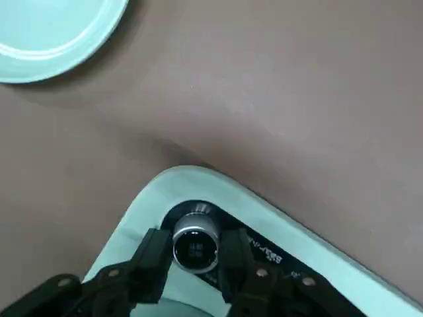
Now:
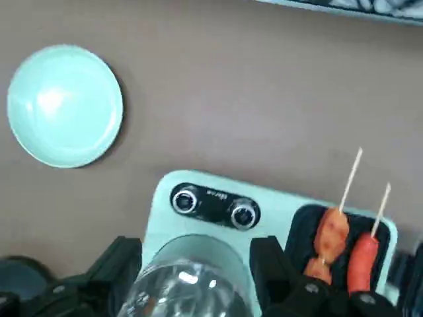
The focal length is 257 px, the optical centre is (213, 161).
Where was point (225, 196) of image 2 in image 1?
[279, 261]
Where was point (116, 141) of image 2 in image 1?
[97, 64]
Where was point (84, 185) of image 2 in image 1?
[9, 123]
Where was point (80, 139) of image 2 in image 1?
[26, 32]
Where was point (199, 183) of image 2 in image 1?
[236, 217]
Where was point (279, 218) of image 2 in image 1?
out of view
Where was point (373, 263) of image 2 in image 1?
out of view
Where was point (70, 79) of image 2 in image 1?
out of view
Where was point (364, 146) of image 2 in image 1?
out of view
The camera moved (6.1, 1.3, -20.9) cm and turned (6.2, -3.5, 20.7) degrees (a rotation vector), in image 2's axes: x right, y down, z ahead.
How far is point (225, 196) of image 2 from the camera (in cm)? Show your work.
Match in image 1: (279, 261)
Lens distortion: small
Corrected for the turn = (279, 261) rotated by (-6.2, 3.5, -20.7) degrees = (338, 261)
Disparity in x = 338 - 225 = 113 px
Pixels from centre = 338 - 213 = 125 px
Depth = (focal length * move right - pixels from centre * move ahead) / disparity = (257 * 6.1 - 125 * (-20.9)) / 113 = (1567.7 - (-2612.5)) / 113 = 4180.2 / 113 = 37.0 cm
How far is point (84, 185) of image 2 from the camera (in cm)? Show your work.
Match in image 1: (9, 123)
Lens distortion: small
Corrected for the turn = (9, 123) rotated by (-6.2, 3.5, -20.7) degrees = (37, 220)
Disparity in x = 37 - 84 = -47 px
Pixels from centre = 37 - 213 = -176 px
Depth = (focal length * move right - pixels from centre * move ahead) / disparity = (257 * 6.1 - (-176) * (-20.9)) / (-47) = (1567.7 - 3678.4) / (-47) = -2110.7 / (-47) = 44.9 cm
